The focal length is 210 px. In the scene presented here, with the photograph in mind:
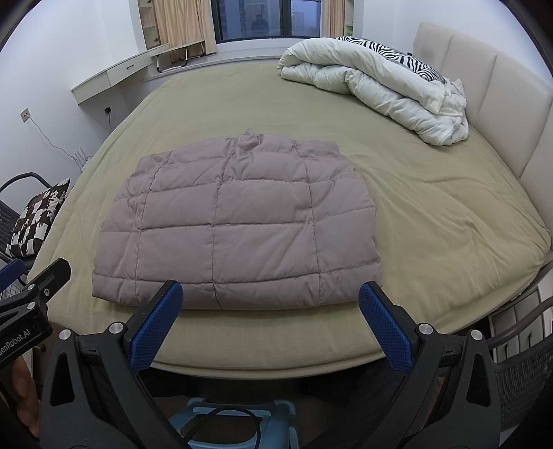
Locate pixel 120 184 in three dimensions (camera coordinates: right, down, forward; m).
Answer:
(-0.423, -0.105, 0.491)

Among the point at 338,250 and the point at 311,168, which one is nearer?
the point at 338,250

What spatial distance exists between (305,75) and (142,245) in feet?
3.433

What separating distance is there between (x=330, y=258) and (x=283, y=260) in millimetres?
64

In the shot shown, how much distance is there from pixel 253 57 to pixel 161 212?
2.270 metres

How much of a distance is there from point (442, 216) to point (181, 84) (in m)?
1.471

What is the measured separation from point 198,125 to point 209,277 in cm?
60.2

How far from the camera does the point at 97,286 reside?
0.263 meters

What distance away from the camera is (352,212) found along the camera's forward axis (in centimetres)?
29.8

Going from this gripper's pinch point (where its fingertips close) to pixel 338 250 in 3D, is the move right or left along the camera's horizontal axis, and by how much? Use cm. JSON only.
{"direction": "right", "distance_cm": 9.0}

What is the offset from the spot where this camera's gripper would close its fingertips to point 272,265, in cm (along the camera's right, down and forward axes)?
(0.1, 2.0, 14.2)

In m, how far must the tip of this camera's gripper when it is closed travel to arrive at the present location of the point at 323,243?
0.174

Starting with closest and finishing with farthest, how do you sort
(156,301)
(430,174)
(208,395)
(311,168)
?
(156,301) → (311,168) → (430,174) → (208,395)

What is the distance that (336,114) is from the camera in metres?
0.690

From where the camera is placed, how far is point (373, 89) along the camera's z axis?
66.4 centimetres

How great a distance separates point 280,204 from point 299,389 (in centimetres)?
72.8

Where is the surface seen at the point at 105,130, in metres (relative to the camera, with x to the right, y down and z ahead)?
(-1.871, -1.040, 1.719)

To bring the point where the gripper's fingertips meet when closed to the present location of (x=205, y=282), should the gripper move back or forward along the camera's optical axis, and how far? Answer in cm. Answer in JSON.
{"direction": "forward", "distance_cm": 13.2}

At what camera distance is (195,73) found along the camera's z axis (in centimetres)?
123.8

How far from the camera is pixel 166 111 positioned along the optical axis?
0.802m

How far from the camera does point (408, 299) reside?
0.920 ft

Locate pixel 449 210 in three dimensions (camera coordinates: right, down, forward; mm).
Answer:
(434, -27, 384)

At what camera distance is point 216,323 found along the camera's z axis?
0.289 m

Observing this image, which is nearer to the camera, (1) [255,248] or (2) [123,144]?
(1) [255,248]

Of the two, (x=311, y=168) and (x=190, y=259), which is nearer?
(x=190, y=259)

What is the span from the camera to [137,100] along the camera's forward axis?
1989 millimetres

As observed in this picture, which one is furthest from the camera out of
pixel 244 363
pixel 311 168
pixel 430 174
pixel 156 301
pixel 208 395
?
pixel 208 395
